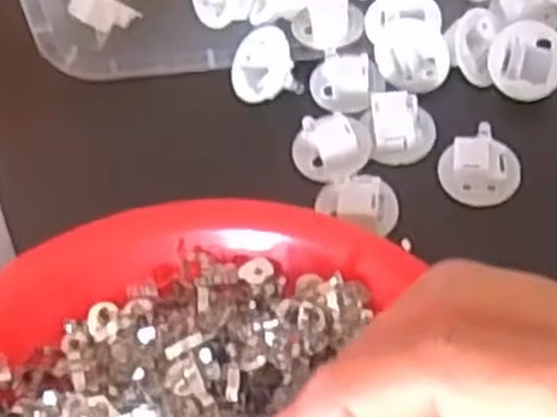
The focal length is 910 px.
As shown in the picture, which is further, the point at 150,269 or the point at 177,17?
the point at 177,17

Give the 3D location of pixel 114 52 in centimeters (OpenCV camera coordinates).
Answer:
(-7.4, -7.1, 42.0)

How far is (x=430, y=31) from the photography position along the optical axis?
1.292ft

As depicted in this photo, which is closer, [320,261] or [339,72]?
[320,261]

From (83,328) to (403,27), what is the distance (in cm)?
18.5

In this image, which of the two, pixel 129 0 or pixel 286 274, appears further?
pixel 129 0

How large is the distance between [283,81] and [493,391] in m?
0.246

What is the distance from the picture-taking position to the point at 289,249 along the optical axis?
34.2 centimetres

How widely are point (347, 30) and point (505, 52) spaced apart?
71 millimetres

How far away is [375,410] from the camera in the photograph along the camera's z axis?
177 mm

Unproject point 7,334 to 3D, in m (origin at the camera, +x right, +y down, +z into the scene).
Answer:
(-0.097, 0.046, 0.337)

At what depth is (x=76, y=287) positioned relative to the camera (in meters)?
0.348

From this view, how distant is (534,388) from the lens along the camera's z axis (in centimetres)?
16.5

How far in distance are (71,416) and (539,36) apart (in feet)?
0.793

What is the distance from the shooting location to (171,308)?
1.107ft

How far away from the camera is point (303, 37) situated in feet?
1.349

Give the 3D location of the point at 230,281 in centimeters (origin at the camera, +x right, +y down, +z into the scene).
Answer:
(-1.8, 2.7, 34.0)

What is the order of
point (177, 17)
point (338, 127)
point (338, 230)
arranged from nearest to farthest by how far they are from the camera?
point (338, 230) → point (338, 127) → point (177, 17)

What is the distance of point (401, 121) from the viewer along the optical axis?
14.91 inches

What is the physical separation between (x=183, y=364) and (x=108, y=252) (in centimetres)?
6.3

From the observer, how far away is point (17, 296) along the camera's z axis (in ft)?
1.125

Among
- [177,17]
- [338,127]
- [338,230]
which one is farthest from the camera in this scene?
[177,17]

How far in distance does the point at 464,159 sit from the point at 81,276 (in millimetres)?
156
